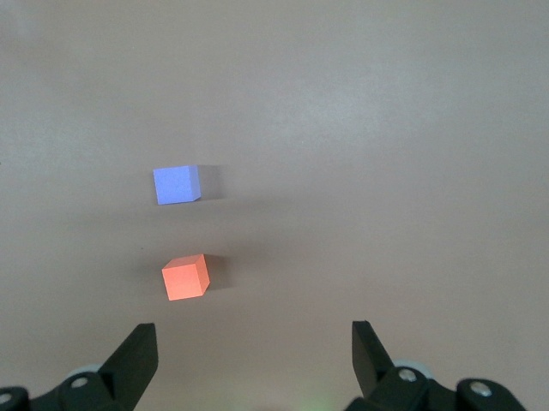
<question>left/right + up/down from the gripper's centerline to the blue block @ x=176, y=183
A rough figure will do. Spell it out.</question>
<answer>left six inches; up two inches</answer>
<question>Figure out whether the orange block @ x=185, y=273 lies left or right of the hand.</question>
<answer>left</answer>
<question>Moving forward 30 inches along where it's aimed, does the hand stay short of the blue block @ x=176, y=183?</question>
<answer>no</answer>
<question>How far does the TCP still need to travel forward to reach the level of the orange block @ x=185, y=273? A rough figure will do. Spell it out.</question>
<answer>sixteen inches</answer>
